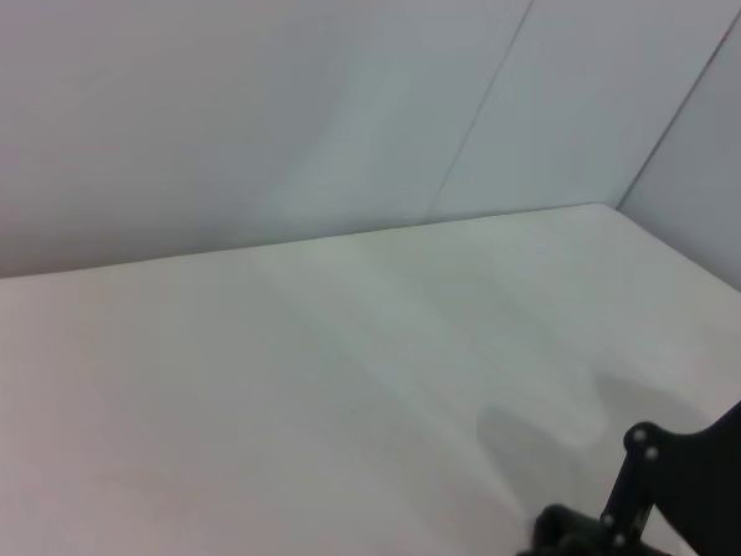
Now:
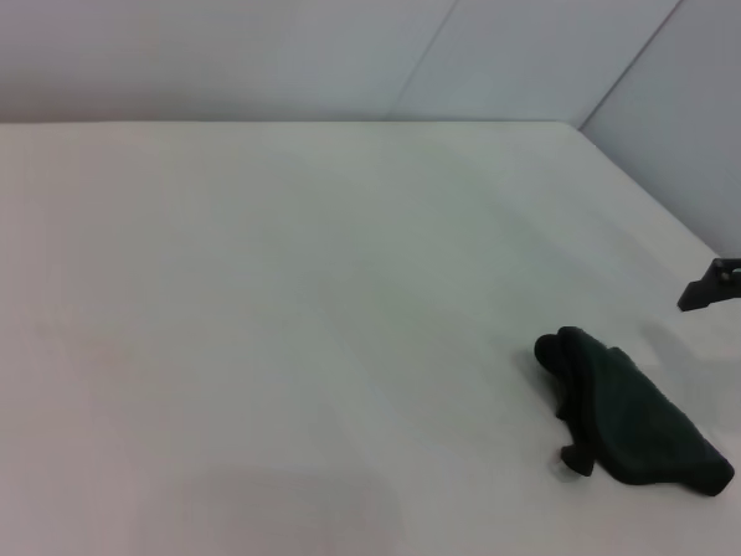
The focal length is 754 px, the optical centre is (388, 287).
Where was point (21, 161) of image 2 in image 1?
[68, 313]
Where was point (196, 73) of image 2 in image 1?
[233, 204]
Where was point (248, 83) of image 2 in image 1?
[285, 206]
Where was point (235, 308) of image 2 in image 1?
[291, 438]
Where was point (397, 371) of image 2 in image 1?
[468, 487]
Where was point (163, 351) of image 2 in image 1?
[220, 495]
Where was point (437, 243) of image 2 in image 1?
[491, 342]
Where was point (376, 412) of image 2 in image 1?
[451, 537]
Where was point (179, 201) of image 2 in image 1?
[226, 332]
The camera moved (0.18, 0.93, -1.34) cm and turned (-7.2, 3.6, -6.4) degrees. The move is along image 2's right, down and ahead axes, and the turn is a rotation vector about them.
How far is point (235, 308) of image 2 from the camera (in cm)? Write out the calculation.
Same point in image 1: (291, 438)
Lens distortion: small
With the camera's turn undone = (291, 438) rotated by (7.2, -3.6, 6.4) degrees = (233, 328)
Parallax in y = 328 − 308 = 20 px
Pixels from centre = 328 − 287 = 41 px
Depth = (focal length × move down − pixels from centre × move ahead) / parallax = (754 × 0.93 − 41 × (-1.34)) / 20 = (701.22 − (-54.94)) / 20 = 756.16 / 20 = 37.8 cm
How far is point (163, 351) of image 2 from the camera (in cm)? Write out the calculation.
Same point in image 1: (220, 495)
Lens distortion: small
With the camera's turn undone = (220, 495) rotated by (7.2, -3.6, 6.4) degrees = (157, 376)
Parallax in y = 376 − 351 = 25 px
Pixels from centre = 376 − 287 = 89 px
Depth = (focal length × move down − pixels from centre × move ahead) / parallax = (754 × 0.93 − 89 × (-1.34)) / 25 = (701.22 − (-119.26)) / 25 = 820.48 / 25 = 32.8 cm
